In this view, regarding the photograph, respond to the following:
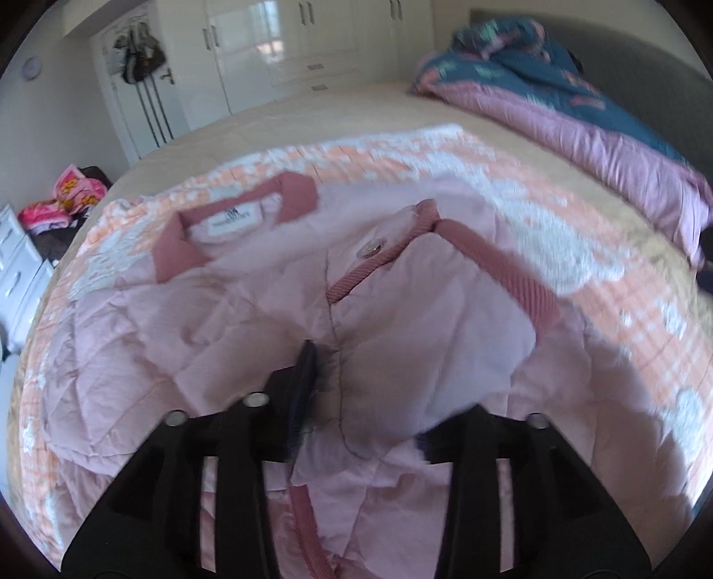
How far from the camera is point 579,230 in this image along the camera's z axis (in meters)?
0.28

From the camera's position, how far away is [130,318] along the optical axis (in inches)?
6.49

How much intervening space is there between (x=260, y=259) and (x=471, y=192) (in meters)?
0.22

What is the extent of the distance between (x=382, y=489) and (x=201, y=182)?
1.877 feet

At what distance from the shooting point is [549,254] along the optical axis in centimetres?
25.9

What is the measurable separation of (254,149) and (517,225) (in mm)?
624

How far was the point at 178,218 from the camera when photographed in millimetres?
316

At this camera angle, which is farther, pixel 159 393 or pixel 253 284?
pixel 253 284

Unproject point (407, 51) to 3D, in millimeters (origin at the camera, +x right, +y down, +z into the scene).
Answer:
(477, -2166, 1850)

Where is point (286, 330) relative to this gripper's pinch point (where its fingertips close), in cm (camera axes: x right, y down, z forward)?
(-3.9, -0.9, 1.8)

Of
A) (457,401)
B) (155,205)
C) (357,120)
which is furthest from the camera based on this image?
(357,120)

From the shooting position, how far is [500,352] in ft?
0.26

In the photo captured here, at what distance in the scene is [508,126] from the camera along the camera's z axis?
24.14 inches

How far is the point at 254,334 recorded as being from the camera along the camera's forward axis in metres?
0.15

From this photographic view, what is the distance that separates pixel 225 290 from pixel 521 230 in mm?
327

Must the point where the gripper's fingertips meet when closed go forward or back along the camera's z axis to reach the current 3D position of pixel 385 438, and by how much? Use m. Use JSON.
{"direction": "back", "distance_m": 0.051}

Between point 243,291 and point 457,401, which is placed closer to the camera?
point 457,401

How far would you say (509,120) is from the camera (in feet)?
1.93

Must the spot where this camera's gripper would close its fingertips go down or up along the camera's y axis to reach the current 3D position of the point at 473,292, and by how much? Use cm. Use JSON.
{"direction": "up", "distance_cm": 3.2}

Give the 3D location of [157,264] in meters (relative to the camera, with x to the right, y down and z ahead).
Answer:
(-0.243, -0.024, 0.271)

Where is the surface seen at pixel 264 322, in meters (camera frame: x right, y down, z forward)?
(-0.055, 0.023, 0.156)

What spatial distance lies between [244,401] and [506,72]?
1.14 meters

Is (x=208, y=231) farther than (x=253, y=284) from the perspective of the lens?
Yes

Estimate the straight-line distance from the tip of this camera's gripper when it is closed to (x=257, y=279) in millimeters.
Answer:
93

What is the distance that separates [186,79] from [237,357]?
2577mm

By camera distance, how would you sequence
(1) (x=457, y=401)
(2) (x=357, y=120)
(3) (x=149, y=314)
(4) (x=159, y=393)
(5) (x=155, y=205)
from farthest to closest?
(2) (x=357, y=120) > (5) (x=155, y=205) > (3) (x=149, y=314) > (4) (x=159, y=393) > (1) (x=457, y=401)

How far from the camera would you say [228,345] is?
0.484ft
